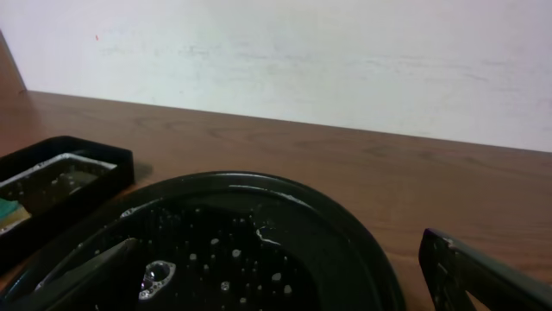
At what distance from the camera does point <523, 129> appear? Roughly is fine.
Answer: Its depth is about 21 in.
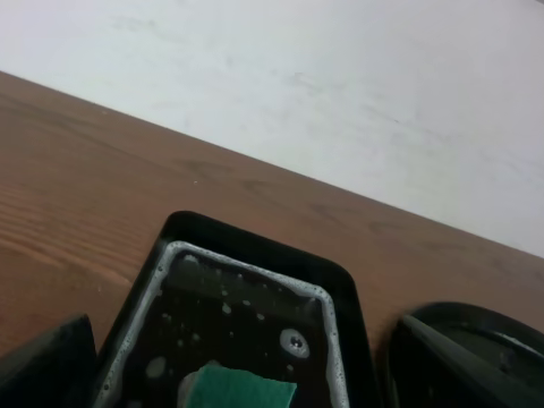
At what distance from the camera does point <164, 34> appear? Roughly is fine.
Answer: Its depth is about 19 in.
